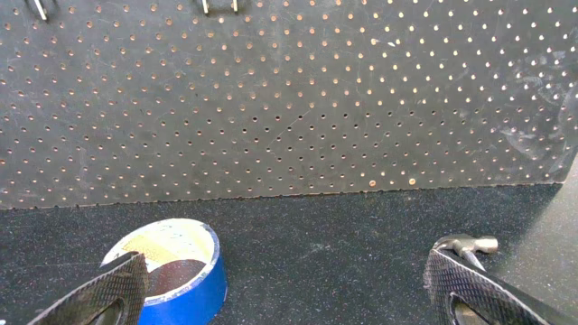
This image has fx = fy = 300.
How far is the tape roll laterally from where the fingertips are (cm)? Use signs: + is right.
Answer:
-10.9
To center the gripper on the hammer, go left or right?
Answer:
right
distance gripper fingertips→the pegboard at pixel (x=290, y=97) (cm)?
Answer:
24.1
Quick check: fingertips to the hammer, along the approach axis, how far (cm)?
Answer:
14.8
